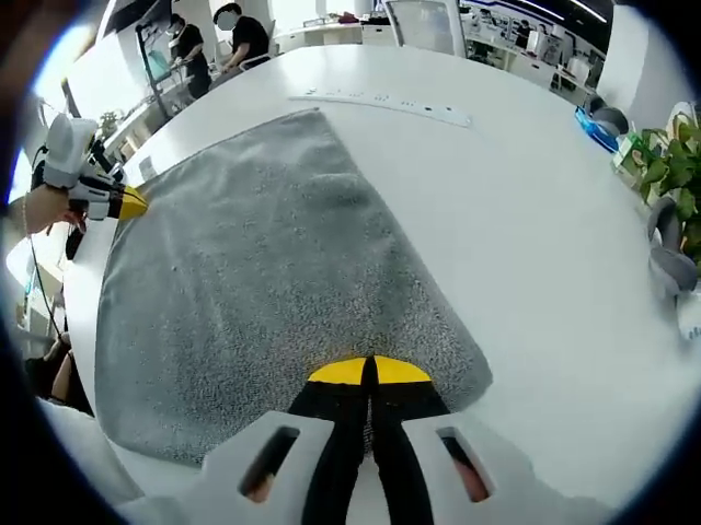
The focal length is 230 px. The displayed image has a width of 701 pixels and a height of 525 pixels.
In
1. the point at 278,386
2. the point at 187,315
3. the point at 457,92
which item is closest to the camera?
the point at 278,386

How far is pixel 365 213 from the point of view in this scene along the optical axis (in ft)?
0.545

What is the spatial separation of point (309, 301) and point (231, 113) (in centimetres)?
40.0

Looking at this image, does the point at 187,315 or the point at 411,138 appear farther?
the point at 411,138

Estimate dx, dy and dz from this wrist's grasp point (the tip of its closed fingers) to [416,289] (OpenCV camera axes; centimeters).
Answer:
(2.1, -3.5, 0.7)

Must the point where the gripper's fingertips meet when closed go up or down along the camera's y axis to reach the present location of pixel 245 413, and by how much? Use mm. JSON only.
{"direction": "down", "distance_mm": 38}

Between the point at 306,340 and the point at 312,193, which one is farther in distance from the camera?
the point at 312,193

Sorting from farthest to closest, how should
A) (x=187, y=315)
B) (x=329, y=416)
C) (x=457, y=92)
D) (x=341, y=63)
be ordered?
1. (x=341, y=63)
2. (x=457, y=92)
3. (x=187, y=315)
4. (x=329, y=416)

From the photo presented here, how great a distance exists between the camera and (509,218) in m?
0.167

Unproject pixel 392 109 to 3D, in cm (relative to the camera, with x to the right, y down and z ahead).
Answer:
(3.9, -19.4, 26.3)

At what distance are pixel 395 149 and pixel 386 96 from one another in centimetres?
15.1

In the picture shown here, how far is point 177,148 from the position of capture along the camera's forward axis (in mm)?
280

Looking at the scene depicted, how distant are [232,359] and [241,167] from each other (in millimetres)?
187

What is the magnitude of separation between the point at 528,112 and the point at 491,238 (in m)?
0.371

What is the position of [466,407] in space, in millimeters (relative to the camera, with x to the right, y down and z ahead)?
(58, 86, 101)

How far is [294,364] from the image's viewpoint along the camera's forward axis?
116 millimetres

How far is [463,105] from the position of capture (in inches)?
10.93

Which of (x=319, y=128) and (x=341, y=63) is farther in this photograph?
(x=341, y=63)

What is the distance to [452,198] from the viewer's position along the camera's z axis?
7.01 inches

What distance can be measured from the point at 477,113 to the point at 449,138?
11.3 centimetres

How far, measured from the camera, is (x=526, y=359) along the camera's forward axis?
0.367 ft

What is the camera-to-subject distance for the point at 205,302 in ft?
0.442

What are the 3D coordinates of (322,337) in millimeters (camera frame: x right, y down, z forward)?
(-23, 46, 123)

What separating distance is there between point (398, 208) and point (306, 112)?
0.213 m

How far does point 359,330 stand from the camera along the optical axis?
12.4 cm

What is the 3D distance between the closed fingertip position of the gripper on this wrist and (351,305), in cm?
3.2

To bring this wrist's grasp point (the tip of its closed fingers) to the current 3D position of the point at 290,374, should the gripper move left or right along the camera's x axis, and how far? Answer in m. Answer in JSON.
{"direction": "left", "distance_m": 0.052}
